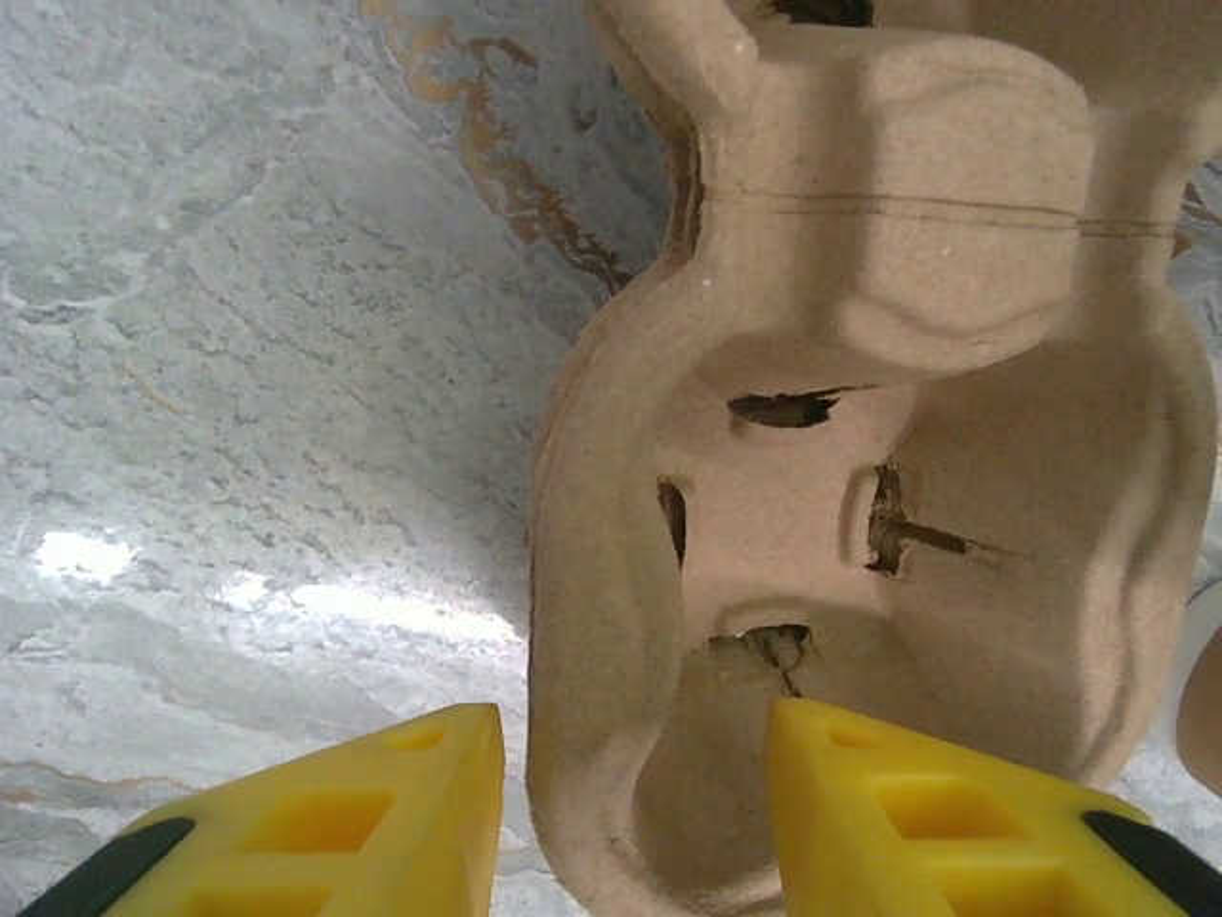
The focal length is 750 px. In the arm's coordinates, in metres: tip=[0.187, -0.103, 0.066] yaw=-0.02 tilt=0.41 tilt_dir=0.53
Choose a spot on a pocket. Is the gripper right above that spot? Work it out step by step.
Pocket: at (636, 742)
Spot straight below the gripper: (630, 741)
Offset right in the picture ≈ 0.000 m
Offset up in the picture ≈ 0.000 m
Picture right, in the arm's axes = (cos(yaw), sin(yaw)) = (cos(-0.02), sin(-0.02)) = (1.000, -0.020)
Picture up, in the arm's axes = (-sin(yaw), cos(yaw)) = (0.020, 1.000)
Move = offset right * picture right + offset up * picture up = 0.000 * (1.000, -0.020) + 0.000 * (0.020, 1.000) = (0.000, 0.000) m
Target = tip + move = (0.187, -0.103) + (0.000, 0.000) = (0.187, -0.103) m
Length of the move = sqrt(0.000^2 + 0.000^2) = 0.000 m
Lined up (within 0.02 m)? 0.000 < 0.02, so yes
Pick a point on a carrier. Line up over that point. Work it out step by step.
Carrier: at (841, 383)
Spot straight below the gripper: (630, 741)
Offset right in the picture ≈ 0.036 m
Offset up in the picture ≈ 0.041 m
Picture right, in the arm's axes = (cos(yaw), sin(yaw)) = (cos(-0.02), sin(-0.02)) = (1.000, -0.020)
Picture up, in the arm's axes = (-sin(yaw), cos(yaw)) = (0.020, 1.000)
Move = offset right * picture right + offset up * picture up = 0.036 * (1.000, -0.020) + 0.041 * (0.020, 1.000) = (0.037, 0.040) m
Target = tip + move = (0.187, -0.103) + (0.037, 0.040) = (0.224, -0.063) m
Length of the move = sqrt(0.037^2 + 0.040^2) = 0.054 m
Lined up already (within 0.02 m)? 0.054 >= 0.02, so no
